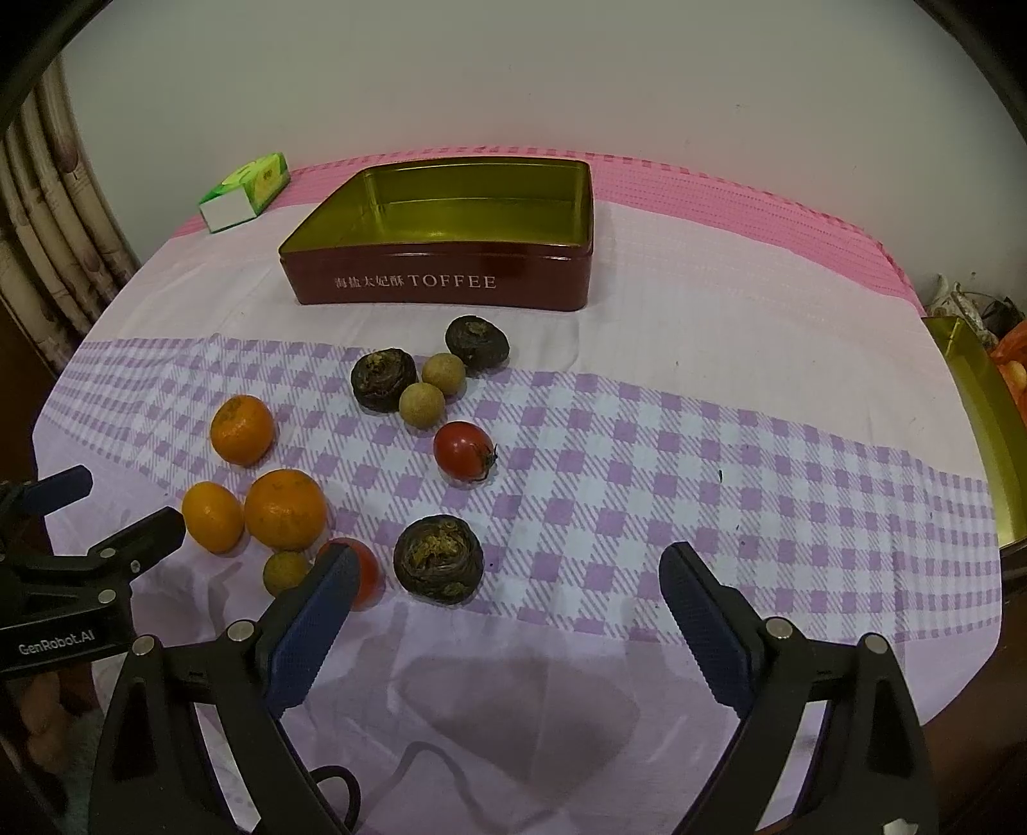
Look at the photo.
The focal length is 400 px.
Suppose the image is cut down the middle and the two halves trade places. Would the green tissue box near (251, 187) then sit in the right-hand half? yes
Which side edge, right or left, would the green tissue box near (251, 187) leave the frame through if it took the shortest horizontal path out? left
